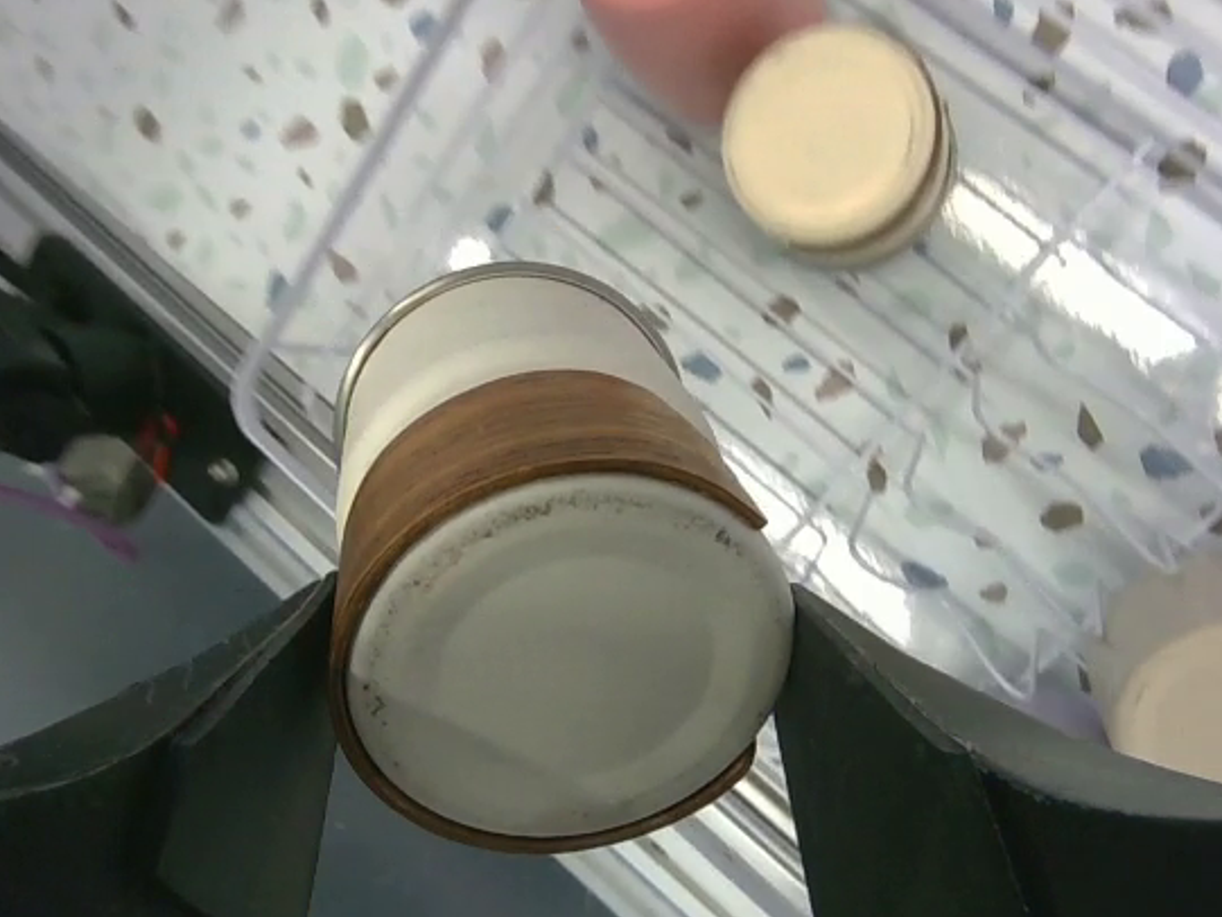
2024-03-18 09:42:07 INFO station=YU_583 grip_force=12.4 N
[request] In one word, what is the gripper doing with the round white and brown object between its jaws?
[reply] Holding
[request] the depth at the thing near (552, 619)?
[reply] The depth is 4.6 inches.
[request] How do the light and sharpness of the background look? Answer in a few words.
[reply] Bright glare spots, somewhat blurry
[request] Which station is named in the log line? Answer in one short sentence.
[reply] The station is YU_583.
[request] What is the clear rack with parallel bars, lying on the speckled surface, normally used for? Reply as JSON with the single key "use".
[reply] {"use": "holding or organizing items"}
